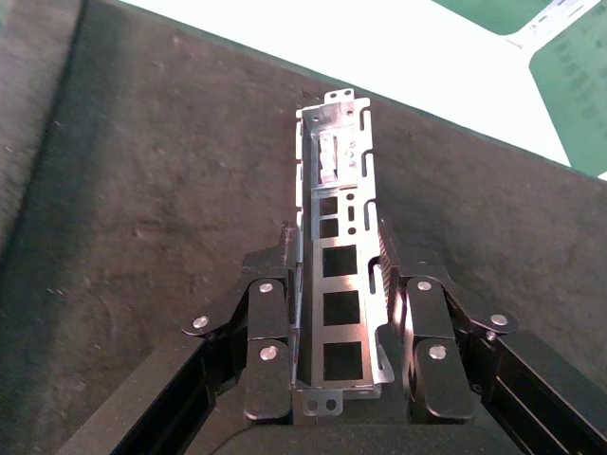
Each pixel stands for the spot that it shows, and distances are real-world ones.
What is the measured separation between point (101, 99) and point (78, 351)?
0.101m

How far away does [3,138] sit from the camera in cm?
14.2

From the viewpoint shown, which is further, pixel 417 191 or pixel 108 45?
pixel 417 191

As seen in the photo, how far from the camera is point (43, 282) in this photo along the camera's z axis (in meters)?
0.132

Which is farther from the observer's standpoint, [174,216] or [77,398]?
[174,216]

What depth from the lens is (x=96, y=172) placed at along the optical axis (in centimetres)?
15.6

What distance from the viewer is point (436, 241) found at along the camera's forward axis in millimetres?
225

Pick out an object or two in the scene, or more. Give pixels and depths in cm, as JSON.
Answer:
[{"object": "black container", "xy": [146, 208], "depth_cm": 15.9}]

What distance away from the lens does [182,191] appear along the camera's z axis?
6.65 inches

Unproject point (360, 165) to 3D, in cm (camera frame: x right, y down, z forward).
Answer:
(2.4, -2.6, 17.3)

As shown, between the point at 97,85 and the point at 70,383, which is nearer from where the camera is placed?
the point at 70,383

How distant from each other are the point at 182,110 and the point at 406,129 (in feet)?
0.447

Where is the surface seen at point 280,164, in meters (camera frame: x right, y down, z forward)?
(-0.011, -0.030, 0.197)

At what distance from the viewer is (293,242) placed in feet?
0.487

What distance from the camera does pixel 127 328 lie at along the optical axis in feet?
0.452

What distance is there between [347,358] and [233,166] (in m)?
0.097

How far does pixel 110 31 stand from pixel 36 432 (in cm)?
16.1

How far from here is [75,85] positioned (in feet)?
0.547
